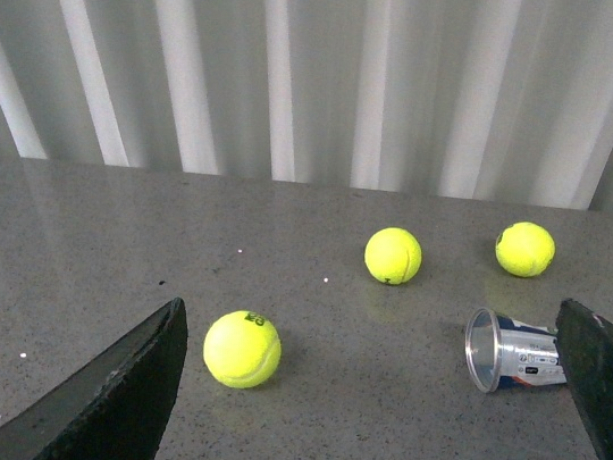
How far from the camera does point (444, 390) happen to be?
41.7cm

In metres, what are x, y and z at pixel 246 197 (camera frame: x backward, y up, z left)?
(-0.720, 0.052, 0.093)

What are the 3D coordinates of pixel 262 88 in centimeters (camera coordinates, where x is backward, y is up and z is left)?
(-70.0, 21.9, 6.7)

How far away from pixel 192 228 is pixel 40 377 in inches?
10.60

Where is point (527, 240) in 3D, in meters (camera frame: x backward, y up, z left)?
(-0.539, -0.012, -0.269)

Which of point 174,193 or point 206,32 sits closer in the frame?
point 206,32

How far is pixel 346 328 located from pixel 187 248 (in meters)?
0.24

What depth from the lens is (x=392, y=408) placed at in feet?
1.31

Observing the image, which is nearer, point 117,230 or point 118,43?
point 117,230

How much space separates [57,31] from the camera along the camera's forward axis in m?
0.70

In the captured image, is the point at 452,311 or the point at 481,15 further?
the point at 481,15

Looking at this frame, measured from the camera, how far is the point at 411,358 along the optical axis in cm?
45.0

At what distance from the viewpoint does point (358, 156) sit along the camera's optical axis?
72.4cm

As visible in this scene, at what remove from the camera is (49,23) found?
2.283 ft

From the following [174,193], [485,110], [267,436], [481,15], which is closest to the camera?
[267,436]

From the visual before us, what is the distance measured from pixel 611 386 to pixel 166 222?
2.047 ft

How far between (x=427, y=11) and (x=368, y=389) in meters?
0.49

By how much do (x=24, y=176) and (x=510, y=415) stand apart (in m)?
0.78

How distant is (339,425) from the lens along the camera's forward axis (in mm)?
384

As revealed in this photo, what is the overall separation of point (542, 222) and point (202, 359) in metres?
0.55

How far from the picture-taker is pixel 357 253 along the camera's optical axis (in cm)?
59.8

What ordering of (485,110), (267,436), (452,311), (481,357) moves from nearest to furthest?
1. (267,436)
2. (481,357)
3. (452,311)
4. (485,110)

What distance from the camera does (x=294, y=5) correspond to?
60.6 cm
